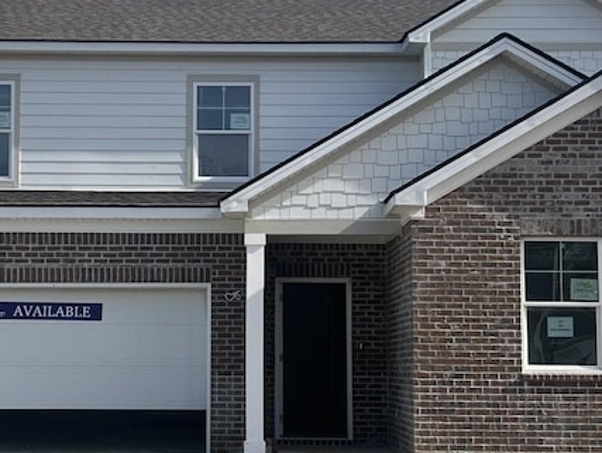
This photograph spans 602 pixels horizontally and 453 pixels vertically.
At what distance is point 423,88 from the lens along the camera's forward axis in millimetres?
15530

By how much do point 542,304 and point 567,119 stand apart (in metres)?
2.22

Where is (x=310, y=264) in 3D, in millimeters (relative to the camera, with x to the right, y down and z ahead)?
(134, 533, 17058)

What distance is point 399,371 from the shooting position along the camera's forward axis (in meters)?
15.7

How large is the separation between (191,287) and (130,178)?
2211 millimetres

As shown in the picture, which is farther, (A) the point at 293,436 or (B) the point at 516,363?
(A) the point at 293,436

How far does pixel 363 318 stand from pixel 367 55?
12.8ft

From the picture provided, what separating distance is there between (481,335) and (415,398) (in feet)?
3.54

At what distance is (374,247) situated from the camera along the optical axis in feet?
56.4

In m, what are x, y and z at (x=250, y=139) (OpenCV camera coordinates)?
(-0.75, -1.29, 17.83)

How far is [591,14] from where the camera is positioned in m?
17.7

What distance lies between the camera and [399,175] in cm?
1553

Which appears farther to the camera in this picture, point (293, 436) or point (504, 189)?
point (293, 436)

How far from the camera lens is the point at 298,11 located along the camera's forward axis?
19487 mm

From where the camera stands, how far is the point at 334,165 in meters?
15.5

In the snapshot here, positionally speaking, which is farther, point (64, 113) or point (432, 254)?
point (64, 113)

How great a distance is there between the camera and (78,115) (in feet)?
57.8

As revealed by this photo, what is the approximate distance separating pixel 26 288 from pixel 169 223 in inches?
85.1

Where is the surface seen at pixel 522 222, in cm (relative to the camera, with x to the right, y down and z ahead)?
(262, -5, 1454)

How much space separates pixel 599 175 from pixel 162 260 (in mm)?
5720

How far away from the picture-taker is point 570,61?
57.9 feet
